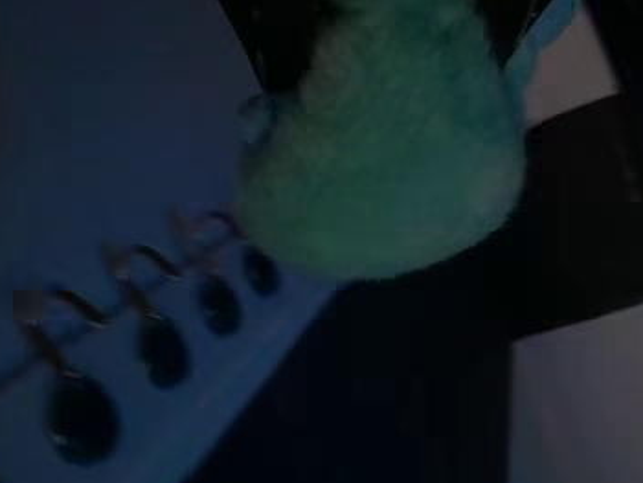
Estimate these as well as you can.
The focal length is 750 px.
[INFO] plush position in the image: 390,138
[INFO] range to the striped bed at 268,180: Not in frame.
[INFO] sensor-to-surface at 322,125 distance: 8.1cm.
